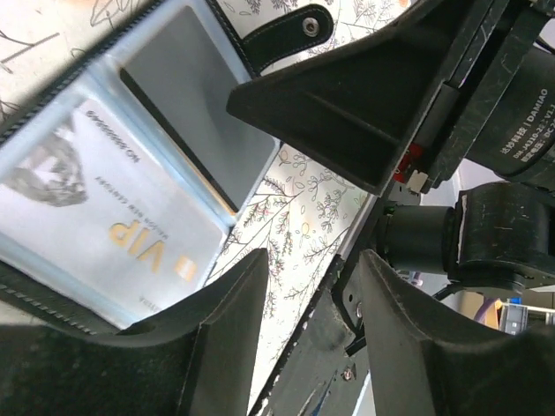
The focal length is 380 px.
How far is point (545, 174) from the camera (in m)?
0.168
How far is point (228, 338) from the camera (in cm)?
8.3
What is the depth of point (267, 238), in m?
0.234
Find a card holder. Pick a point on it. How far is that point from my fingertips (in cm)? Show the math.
Where the fingertips would meet: at (313, 256), depth ≈ 14.9 cm
Card holder: at (98, 193), depth ≈ 14.1 cm
Forward = object depth - fingertip depth = 14.1 - 14.9 = -0.8 cm
Right of the fingertips ≈ -8.1 cm
Down from the fingertips ≈ -2.4 cm
Total distance = √(forward² + right² + down²) = √((-0.8)² + (-8.1)² + (-2.4)²) = 8.5 cm
